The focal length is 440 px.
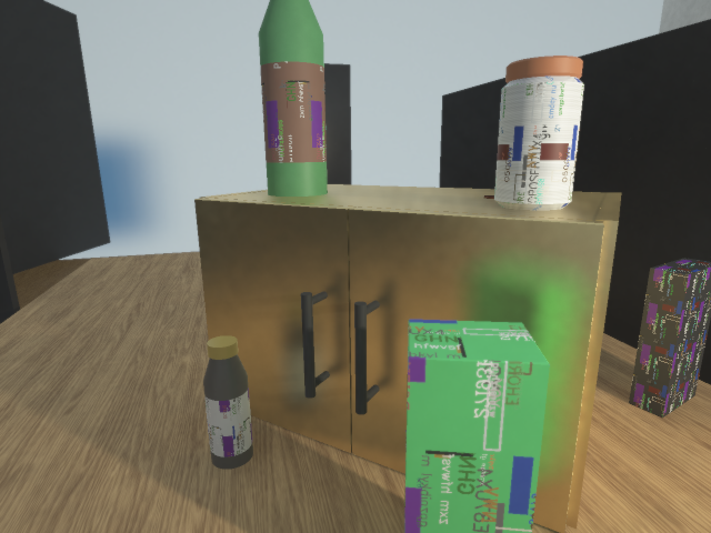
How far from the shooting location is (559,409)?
358 mm

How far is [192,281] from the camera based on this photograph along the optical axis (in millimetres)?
1159

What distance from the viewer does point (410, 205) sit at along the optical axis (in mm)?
429

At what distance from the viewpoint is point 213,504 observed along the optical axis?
0.420 m

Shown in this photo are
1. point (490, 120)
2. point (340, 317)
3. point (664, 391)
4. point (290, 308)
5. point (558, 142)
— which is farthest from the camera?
point (490, 120)

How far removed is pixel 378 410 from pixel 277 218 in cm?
22.4

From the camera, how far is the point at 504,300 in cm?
36.1

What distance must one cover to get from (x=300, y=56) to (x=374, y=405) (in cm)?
39.0

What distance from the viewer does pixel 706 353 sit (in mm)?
745

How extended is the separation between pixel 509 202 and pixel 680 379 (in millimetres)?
368

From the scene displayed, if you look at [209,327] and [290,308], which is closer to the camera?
[290,308]

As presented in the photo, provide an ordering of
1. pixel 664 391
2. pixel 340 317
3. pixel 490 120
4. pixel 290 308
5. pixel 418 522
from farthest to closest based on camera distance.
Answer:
1. pixel 490 120
2. pixel 664 391
3. pixel 290 308
4. pixel 340 317
5. pixel 418 522

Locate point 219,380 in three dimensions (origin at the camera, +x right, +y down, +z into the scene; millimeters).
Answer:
(-136, 114, 444)

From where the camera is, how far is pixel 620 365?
0.680 m

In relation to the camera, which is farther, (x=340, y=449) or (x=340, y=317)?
(x=340, y=449)

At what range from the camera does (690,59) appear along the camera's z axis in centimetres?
73.5

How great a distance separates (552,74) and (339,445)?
0.416 m

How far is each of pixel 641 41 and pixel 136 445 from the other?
104.2 centimetres

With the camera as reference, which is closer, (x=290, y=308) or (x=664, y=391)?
(x=290, y=308)

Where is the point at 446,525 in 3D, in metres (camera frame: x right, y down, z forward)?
(0.059, 0.169, 0.289)

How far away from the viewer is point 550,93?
0.358 metres

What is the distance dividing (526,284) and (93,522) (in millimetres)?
432

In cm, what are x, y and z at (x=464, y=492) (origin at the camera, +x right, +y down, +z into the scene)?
(6.9, 14.3, 28.1)
